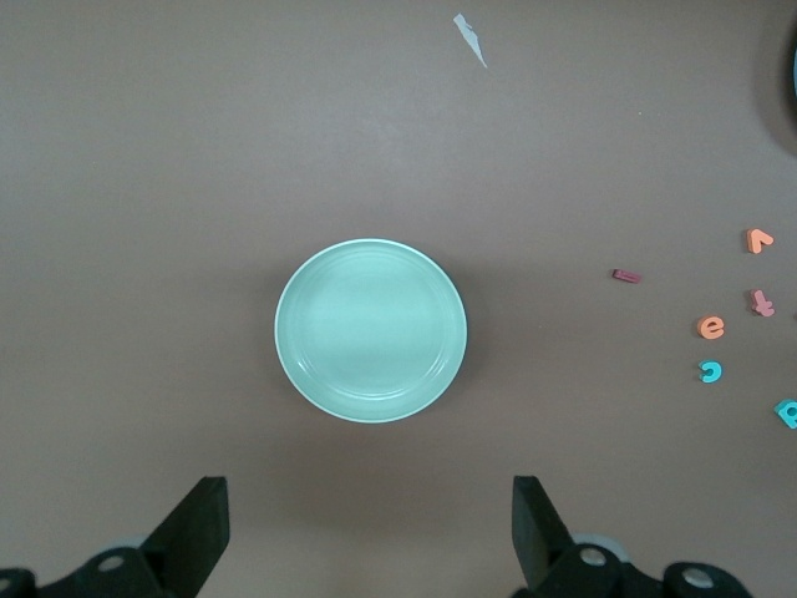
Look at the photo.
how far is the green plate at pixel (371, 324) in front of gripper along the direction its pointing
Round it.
about 35 cm
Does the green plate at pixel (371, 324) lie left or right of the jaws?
left
